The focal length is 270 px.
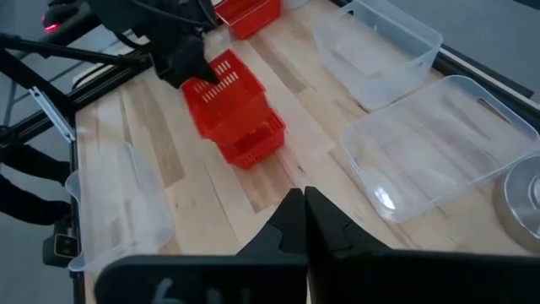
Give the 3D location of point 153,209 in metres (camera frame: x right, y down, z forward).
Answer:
(-0.222, 0.104, 0.508)

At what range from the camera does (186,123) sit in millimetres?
606

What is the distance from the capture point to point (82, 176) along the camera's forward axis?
0.615 metres

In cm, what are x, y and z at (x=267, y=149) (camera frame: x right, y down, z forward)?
(-1.1, -0.8, 47.4)

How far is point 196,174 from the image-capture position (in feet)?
1.717

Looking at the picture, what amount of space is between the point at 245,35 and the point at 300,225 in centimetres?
71.2

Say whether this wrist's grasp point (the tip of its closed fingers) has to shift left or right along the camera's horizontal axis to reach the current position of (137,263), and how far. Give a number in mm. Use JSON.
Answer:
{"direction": "left", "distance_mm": 28}

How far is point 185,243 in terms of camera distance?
1.494 feet

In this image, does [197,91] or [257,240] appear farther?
[197,91]

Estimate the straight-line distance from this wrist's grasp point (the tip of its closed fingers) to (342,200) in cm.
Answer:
32.9

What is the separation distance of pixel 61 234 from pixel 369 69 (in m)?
0.644

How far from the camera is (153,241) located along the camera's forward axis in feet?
1.549

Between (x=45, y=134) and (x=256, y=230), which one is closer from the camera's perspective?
(x=256, y=230)

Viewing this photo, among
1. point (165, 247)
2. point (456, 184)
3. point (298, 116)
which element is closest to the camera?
point (456, 184)

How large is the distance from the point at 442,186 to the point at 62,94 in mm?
905

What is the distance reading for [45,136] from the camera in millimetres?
736

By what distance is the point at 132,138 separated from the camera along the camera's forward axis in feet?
2.082

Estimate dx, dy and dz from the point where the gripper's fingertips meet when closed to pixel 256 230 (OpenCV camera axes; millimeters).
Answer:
(-37, 103, 323)

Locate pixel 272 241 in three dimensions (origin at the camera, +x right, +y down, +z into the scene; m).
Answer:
(0.000, 0.020, 0.064)

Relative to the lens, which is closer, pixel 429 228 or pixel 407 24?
pixel 429 228

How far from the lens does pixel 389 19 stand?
1.677 feet

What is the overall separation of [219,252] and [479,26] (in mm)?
1936

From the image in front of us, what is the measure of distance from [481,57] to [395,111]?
141.9cm

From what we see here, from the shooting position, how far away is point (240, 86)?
1.628 feet

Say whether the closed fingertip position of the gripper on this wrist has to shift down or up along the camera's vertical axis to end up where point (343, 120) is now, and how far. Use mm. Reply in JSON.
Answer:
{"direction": "up", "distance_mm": 78}

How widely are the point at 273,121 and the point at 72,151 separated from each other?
54.2 cm

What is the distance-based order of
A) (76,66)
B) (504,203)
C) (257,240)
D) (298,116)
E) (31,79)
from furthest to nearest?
(76,66) → (31,79) → (298,116) → (504,203) → (257,240)
